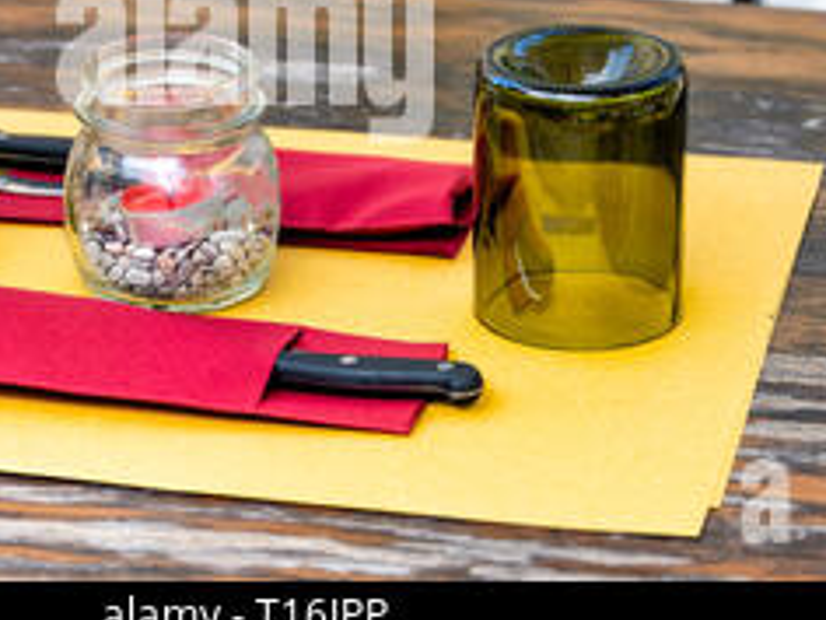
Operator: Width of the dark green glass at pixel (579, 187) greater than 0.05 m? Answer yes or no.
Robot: Yes
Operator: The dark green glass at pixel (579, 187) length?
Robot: 0.11 m
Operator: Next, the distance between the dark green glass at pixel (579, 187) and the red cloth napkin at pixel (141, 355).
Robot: 0.16 m
